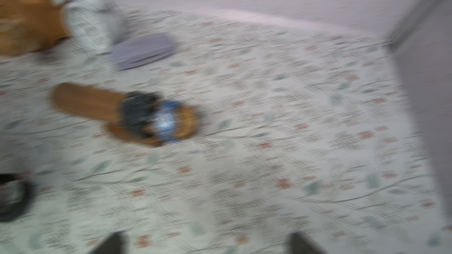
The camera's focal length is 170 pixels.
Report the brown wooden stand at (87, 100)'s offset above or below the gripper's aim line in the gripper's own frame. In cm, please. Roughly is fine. up 2 cm
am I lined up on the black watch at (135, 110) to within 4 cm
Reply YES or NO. NO
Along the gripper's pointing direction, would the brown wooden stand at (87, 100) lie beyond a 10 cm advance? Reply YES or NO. YES
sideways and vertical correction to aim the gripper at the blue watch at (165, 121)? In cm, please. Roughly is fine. left 6 cm / up 0 cm
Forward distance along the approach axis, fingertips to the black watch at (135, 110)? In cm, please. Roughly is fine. approximately 19 cm
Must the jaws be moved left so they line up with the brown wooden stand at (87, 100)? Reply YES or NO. YES
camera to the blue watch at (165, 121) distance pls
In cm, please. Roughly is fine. approximately 25 cm
